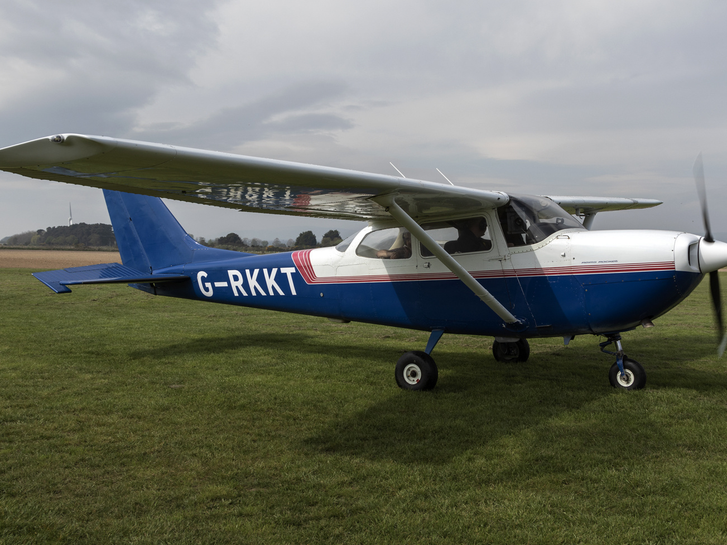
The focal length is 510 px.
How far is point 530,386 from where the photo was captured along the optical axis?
21.6 feet

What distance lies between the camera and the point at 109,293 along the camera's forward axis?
63.0 ft

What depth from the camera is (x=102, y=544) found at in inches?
116

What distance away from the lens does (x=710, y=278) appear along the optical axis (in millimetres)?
6043

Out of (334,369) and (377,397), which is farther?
(334,369)

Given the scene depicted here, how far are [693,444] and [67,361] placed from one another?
8095mm

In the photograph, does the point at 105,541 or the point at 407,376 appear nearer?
the point at 105,541

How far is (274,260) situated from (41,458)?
457cm

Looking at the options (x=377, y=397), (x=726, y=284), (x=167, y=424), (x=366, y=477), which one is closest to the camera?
(x=366, y=477)

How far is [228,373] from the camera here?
7232mm

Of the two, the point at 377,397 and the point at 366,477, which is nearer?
the point at 366,477

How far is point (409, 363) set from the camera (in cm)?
652

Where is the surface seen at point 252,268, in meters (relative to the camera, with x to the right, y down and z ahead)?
(-1.80, -0.06, 8.34)

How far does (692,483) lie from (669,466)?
0.29 meters

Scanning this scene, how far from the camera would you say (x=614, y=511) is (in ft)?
10.9

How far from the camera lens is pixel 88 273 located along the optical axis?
364 inches

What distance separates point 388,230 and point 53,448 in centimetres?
462

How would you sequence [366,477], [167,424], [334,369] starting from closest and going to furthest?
[366,477]
[167,424]
[334,369]

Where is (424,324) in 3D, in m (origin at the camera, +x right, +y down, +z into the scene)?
(0.83, 0.70, 6.96)

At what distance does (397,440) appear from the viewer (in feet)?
15.2

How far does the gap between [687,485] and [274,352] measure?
21.0 feet

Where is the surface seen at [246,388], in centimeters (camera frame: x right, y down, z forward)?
(-146, 146, 643)

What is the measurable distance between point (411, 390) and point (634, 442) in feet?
8.57
